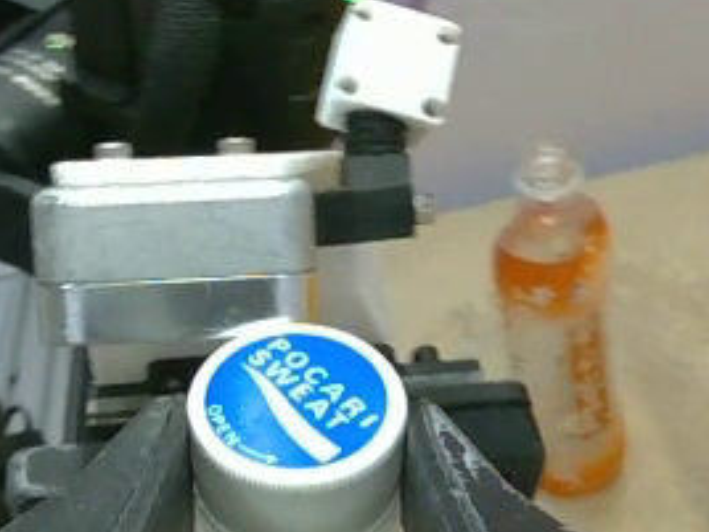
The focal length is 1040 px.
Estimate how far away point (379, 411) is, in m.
0.134
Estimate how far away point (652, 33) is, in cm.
78.6
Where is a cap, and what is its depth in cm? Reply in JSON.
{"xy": [297, 408], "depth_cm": 13.4}
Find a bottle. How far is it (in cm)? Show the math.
Pixel: (556, 244)
Endpoints: (506, 323), (603, 315)
Size in the image = sqrt((603 - 506)^2 + (323 - 315)^2) = 97 px
Real size: about 4.8 cm
Distance from the camera = focal length * real size / size in the image = 1040 * 4.8 / 97 = 51.5 cm
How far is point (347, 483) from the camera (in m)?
0.128
